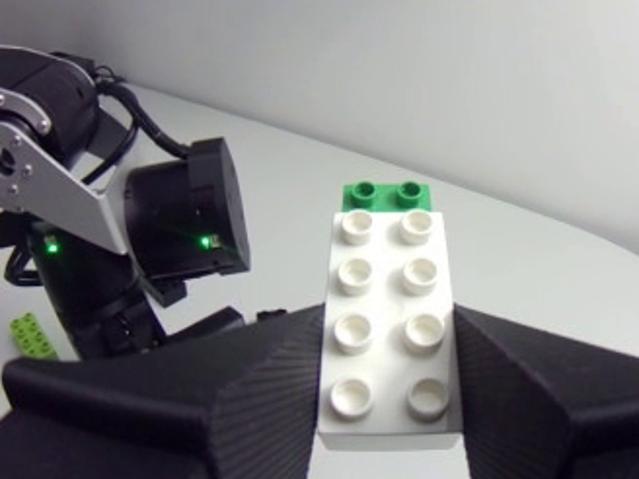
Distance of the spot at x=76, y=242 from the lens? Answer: 0.19 m
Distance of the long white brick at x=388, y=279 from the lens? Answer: 0.12 m
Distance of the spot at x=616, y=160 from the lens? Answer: 0.61 m
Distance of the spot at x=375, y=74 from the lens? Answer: 0.75 m
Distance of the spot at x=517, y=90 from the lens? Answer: 0.64 m
